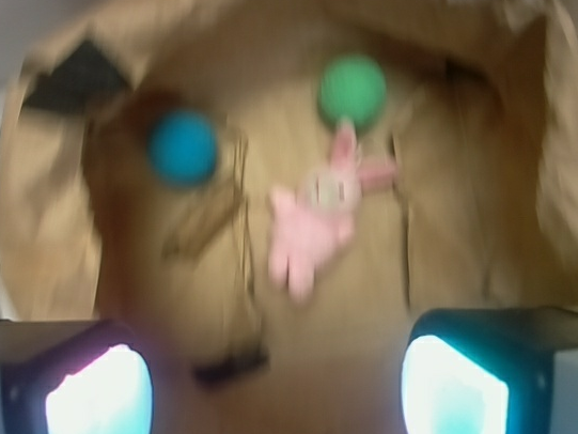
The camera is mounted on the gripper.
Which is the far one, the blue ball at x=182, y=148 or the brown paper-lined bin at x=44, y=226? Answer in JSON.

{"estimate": "blue ball"}

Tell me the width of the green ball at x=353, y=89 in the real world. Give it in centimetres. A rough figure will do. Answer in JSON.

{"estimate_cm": 4}

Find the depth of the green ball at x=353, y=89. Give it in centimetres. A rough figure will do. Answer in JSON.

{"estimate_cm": 20}

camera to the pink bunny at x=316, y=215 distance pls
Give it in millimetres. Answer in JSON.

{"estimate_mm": 198}

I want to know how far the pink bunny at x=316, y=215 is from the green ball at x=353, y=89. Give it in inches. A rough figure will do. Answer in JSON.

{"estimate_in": 3}

